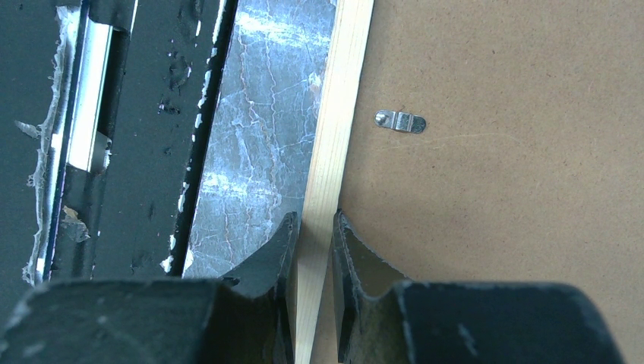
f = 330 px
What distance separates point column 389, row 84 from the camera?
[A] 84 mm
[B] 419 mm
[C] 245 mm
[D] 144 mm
D

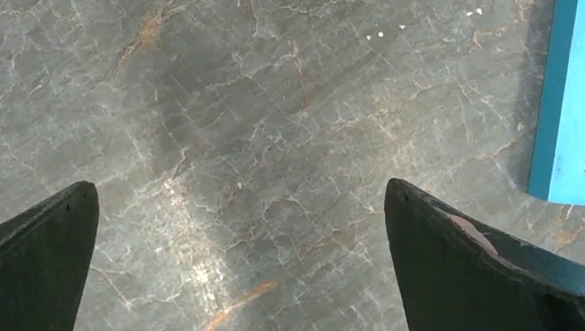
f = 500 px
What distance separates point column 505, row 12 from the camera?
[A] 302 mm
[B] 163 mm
A

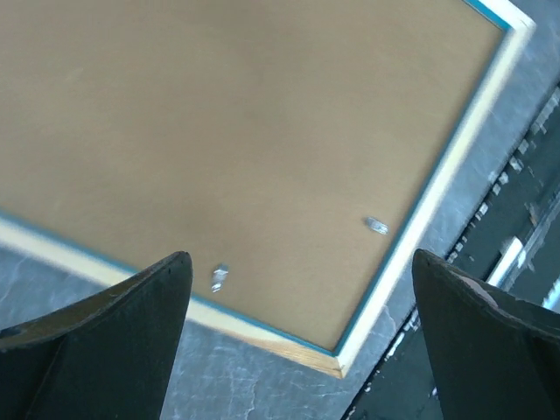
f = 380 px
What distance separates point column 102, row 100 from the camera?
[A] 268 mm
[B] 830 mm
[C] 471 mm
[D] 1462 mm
A

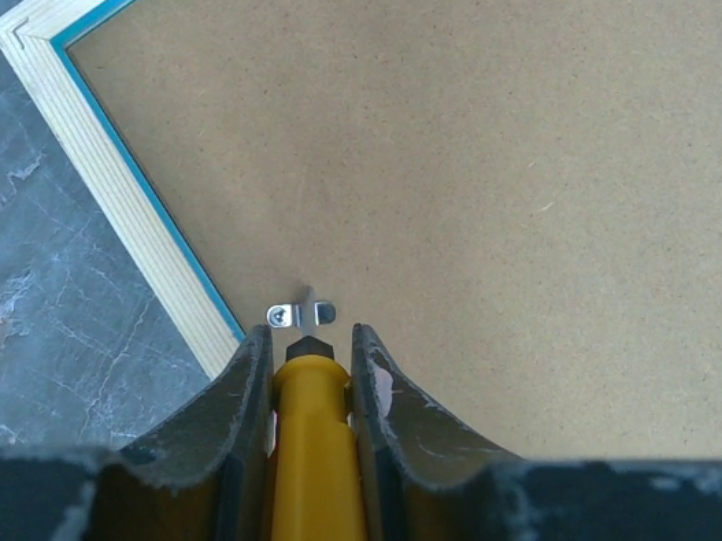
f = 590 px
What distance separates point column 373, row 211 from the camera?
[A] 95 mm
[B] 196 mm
B

